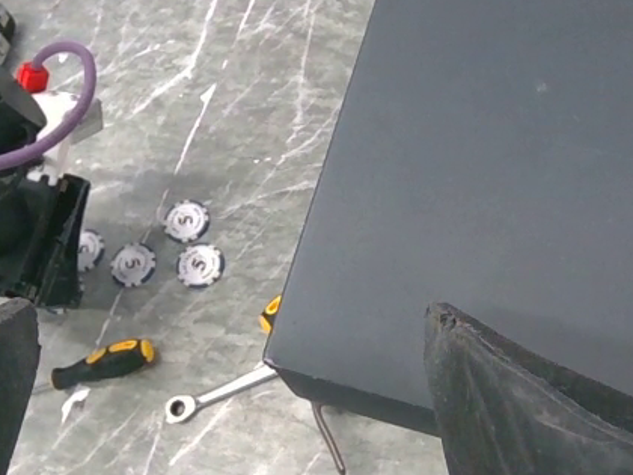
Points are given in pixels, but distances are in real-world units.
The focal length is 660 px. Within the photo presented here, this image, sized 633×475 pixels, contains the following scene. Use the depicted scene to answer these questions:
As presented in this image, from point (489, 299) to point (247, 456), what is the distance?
34.0 centimetres

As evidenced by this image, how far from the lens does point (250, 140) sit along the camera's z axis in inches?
22.87

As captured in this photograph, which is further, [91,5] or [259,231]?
[91,5]

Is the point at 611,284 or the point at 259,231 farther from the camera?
the point at 259,231

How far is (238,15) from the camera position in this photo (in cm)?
64.5

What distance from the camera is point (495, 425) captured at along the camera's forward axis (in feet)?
0.350

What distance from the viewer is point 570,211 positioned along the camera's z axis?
0.179m

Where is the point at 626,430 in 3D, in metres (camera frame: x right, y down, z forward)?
(0.035, 0.022, 0.079)

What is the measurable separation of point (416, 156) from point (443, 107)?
0.018 meters

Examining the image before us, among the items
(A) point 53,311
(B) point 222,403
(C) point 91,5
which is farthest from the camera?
(C) point 91,5

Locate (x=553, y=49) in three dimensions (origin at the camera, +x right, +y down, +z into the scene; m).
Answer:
(0.069, -0.056, 0.200)

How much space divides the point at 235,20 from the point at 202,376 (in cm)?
35.3

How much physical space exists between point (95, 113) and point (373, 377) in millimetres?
377

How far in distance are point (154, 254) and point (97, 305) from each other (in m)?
0.064

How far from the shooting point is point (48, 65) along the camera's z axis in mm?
656

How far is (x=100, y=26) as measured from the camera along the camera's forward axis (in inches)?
26.33

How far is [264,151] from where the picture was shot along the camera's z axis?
0.573 m

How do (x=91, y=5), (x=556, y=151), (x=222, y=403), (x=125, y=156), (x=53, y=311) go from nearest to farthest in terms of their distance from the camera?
(x=556, y=151), (x=222, y=403), (x=53, y=311), (x=125, y=156), (x=91, y=5)

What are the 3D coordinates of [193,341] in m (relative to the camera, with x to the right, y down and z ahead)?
(-0.098, 0.082, 0.509)

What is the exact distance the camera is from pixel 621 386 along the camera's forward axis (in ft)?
0.524

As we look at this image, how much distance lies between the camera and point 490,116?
19.4 cm

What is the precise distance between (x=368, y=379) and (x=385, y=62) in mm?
99

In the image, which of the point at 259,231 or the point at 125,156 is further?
the point at 125,156
